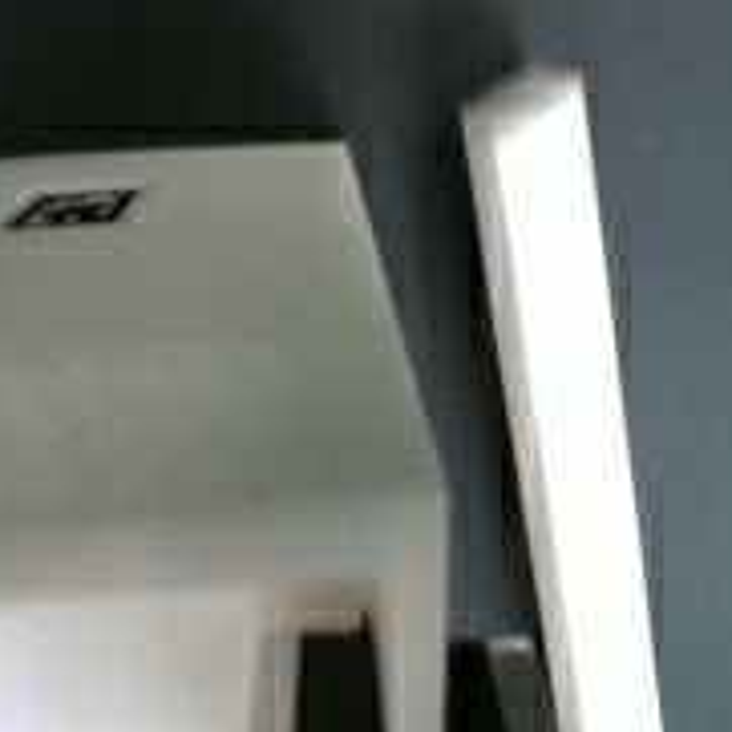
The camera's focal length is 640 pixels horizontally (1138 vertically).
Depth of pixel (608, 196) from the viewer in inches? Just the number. 7.1
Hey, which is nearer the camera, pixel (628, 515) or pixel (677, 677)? pixel (628, 515)
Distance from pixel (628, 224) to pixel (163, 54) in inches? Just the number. 5.1
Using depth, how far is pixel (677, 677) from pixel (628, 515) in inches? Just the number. 2.7
